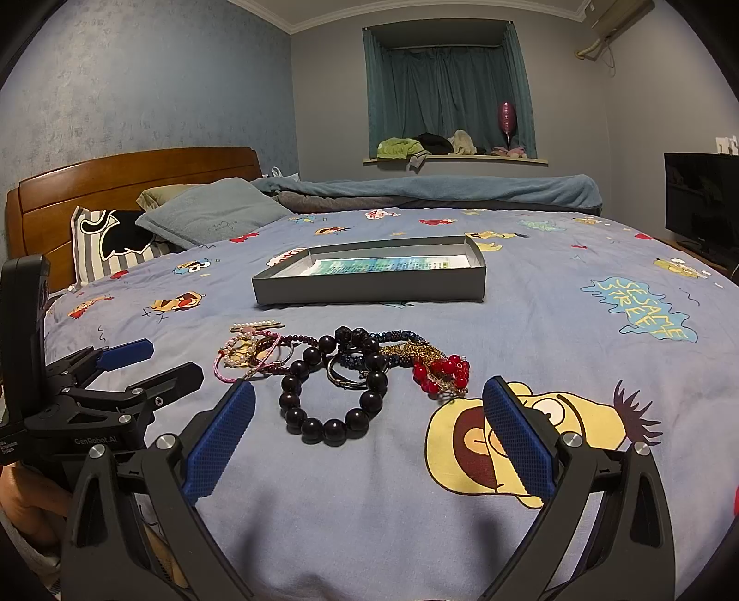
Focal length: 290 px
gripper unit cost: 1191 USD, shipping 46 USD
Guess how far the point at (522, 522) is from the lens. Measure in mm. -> That's 89 millimetres.
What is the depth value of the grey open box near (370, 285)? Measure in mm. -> Approximately 316 millimetres.
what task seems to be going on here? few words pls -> sorting jewelry, likely into the box
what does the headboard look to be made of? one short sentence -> The headboard looks like it's made of brown wood.
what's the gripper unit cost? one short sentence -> The gripper unit cost is 1191 USD.
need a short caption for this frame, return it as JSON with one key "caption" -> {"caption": "Gripper jaws facing a pile of beaded jewelry and an open grey box on a cartoon-print bed"}
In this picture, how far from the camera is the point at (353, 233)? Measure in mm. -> Depth: 812 millimetres.
